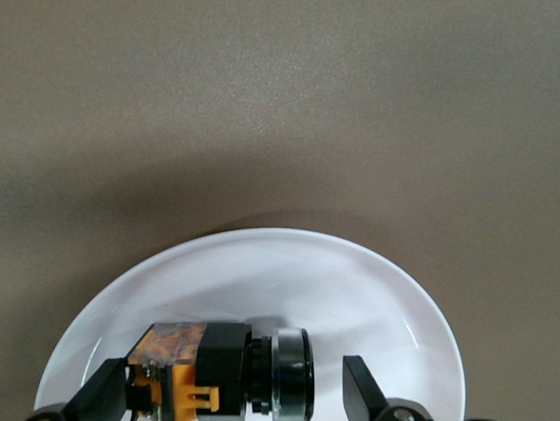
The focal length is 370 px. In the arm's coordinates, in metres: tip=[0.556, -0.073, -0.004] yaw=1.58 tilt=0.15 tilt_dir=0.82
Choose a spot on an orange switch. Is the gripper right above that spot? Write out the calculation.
Orange switch: at (219, 375)
Spot straight below the gripper: (234, 363)
Gap right in the image ≈ -0.007 m
Gap up in the image ≈ 0.016 m, ignoring height (the point only appears below the landing spot because of the viewpoint)
Image right, in the arm's axes = (cos(yaw), sin(yaw)) = (cos(1.58), sin(1.58)) = (-0.009, 1.000)
Image up, in the arm's axes = (-sin(yaw), cos(yaw)) = (-1.000, -0.009)
Move = gap right × image right + gap up × image up = -0.007 × (-0.009, 1.000) + 0.016 × (-1.000, -0.009) = (-0.016, -0.007) m
New position = tip + move = (0.556, -0.073) + (-0.016, -0.007) = (0.540, -0.080) m
Length of the move = √((-0.016)² + (-0.007)²) = 0.017 m
Lined up (within 0.02 m)? 0.017 < 0.02, so yes
